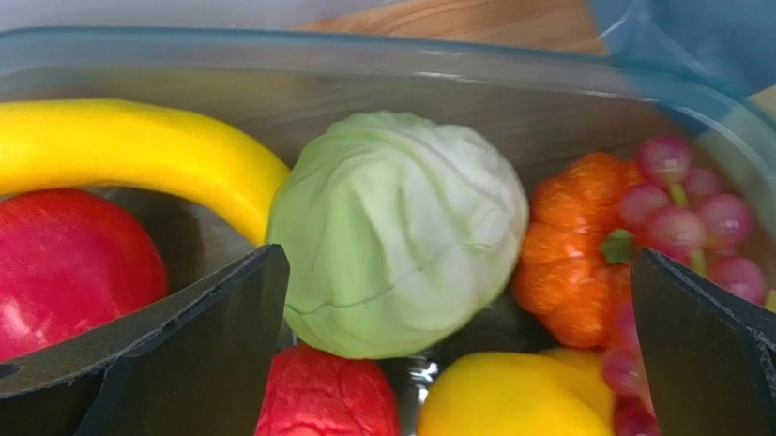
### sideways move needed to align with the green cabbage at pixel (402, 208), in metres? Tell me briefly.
About 0.018 meters left.

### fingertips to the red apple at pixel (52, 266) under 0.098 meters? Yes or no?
No.

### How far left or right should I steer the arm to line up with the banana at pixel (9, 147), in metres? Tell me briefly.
Looks like 0.160 meters left.

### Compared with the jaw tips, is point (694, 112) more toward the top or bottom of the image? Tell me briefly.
Point (694, 112) is closer to the top edge than the jaw tips.

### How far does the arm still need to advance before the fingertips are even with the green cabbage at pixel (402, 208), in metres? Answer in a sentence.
It's 0.035 meters.

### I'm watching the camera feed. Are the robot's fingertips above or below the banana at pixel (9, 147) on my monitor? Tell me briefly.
The robot's fingertips appear below the banana at pixel (9, 147) in the image.

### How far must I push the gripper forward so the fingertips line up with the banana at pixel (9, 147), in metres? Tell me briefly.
0.066 meters in the pointing direction.

